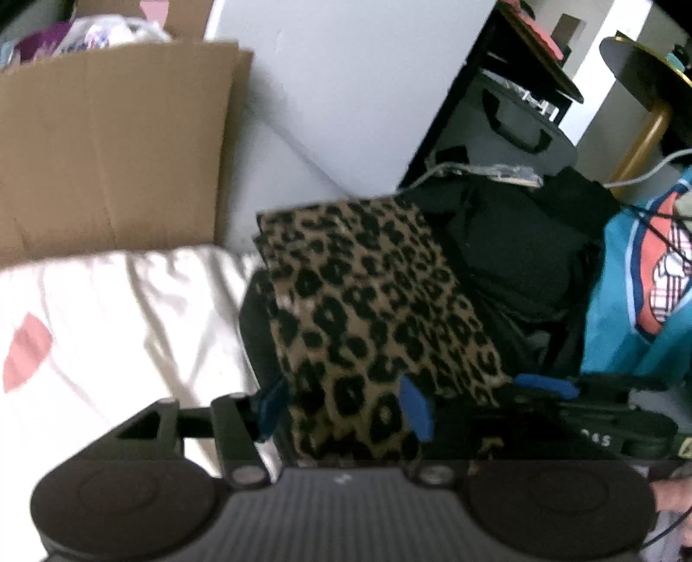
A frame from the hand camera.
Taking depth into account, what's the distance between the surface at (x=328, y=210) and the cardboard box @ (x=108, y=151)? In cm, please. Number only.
20.8

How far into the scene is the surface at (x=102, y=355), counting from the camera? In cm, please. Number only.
19.7

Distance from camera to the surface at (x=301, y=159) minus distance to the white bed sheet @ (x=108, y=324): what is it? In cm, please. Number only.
7.4

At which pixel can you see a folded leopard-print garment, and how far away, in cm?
(x=368, y=302), 21.4 cm

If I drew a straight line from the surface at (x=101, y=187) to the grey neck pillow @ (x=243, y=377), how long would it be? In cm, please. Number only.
Grey neck pillow not found.

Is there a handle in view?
Yes.

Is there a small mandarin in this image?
No.

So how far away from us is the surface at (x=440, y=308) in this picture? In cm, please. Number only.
26.6

